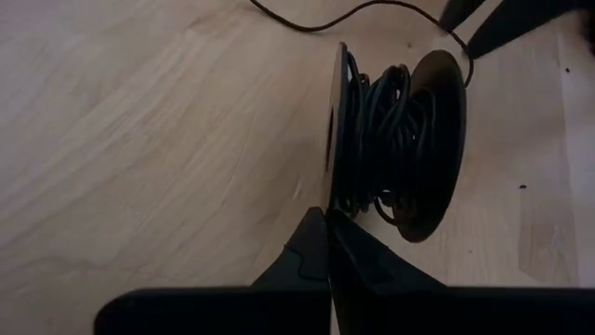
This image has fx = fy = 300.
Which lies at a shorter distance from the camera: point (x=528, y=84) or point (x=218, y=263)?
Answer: point (x=218, y=263)
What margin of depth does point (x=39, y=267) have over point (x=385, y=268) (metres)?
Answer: 0.030
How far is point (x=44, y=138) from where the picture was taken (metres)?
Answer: 0.110
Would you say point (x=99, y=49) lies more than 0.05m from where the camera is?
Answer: Yes.
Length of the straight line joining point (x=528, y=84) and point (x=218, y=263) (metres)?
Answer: 0.282
